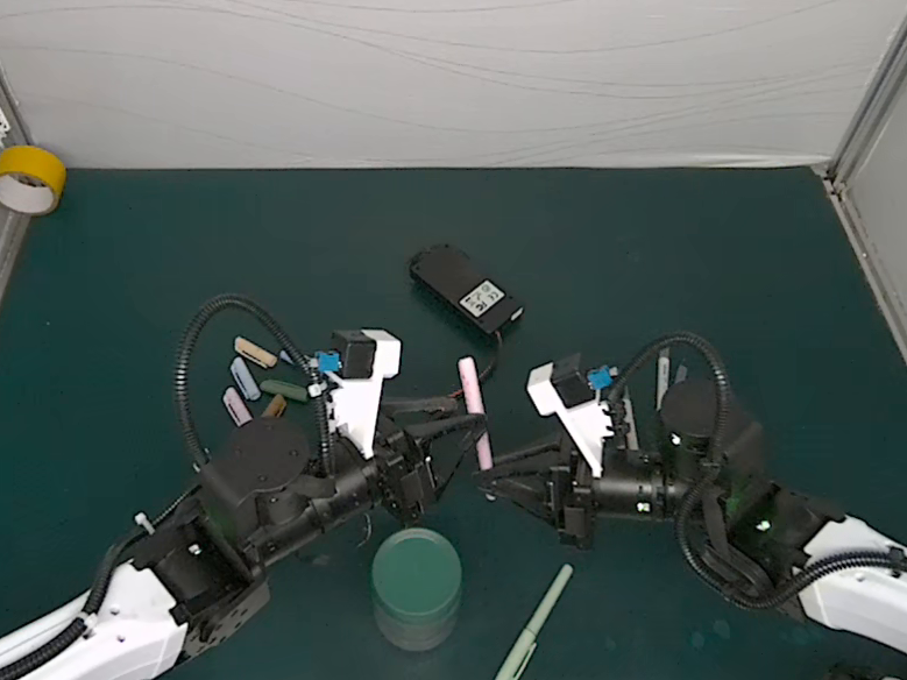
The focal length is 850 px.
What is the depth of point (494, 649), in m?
0.822
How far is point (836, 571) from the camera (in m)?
0.568
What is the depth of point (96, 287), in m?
1.132
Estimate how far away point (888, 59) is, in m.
1.121
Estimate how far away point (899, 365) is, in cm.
105.8
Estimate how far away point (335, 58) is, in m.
1.121
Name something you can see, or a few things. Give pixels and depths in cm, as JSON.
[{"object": "yellow tape roll", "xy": [23, 176], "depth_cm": 118.0}, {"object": "black battery box", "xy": [460, 281], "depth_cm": 109.8}, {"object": "green lidded round container", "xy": [417, 571], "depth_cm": 76.9}]
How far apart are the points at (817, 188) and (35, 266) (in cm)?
112.4
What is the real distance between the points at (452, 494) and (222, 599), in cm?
19.0
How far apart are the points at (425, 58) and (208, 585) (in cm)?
74.1
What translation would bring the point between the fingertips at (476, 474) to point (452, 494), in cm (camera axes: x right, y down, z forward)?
-2.5, -0.3, -7.1
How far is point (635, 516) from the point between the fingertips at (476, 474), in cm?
13.6
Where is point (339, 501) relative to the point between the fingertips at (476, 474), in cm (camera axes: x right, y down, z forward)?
-11.1, -0.6, -10.0
